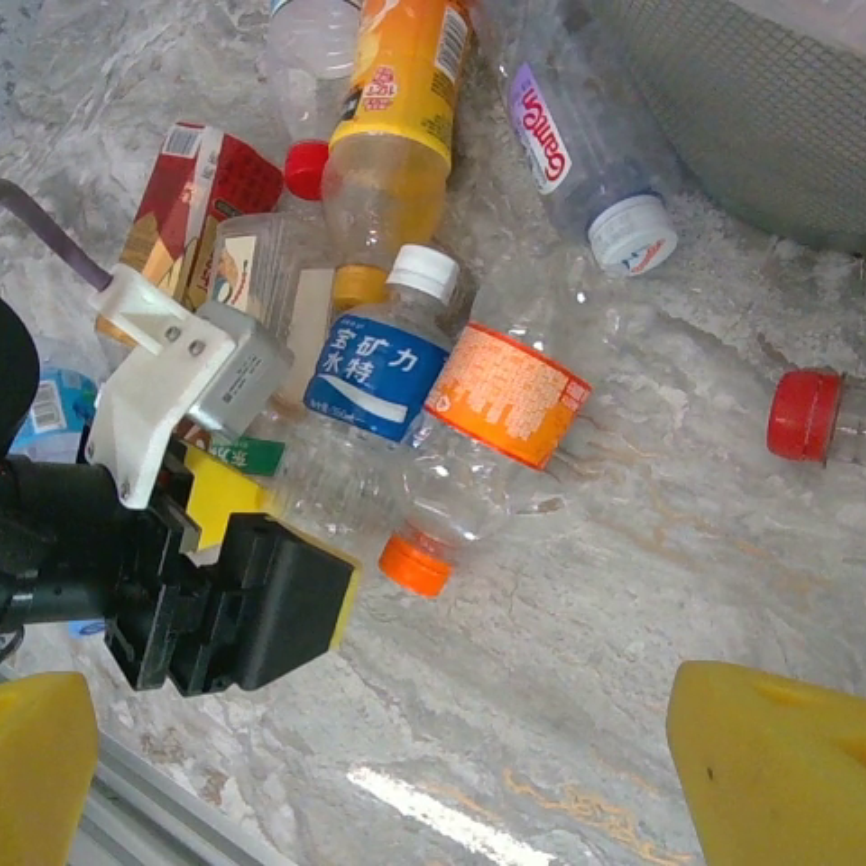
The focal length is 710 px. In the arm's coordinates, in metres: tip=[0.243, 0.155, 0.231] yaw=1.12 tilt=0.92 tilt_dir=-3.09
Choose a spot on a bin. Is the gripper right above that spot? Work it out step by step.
Bin: pixel (805, 127)
Spot straight below the gripper: (689, 675)
Gap right in the picture ≈ 0.072 m
Gap up in the picture ≈ 0.152 m
Picture right, in the arm's axes = (cos(yaw), sin(yaw)) = (cos(1.12), sin(1.12)) = (0.436, 0.900)
Picture up, in the arm's axes = (-sin(yaw), cos(yaw)) = (-0.900, 0.436)
Move = gap right · picture right + gap up · picture up = 0.072 · (0.436, 0.900) + 0.152 · (-0.900, 0.436) = (-0.105, 0.131) m
Target = tip + move = (0.243, 0.155) + (-0.105, 0.131) = (0.138, 0.286) m
Length of the move = √((-0.105)² + 0.131²) = 0.168 m
Lined up (within 0.02 m)? 0.168 ≥ 0.02, so no
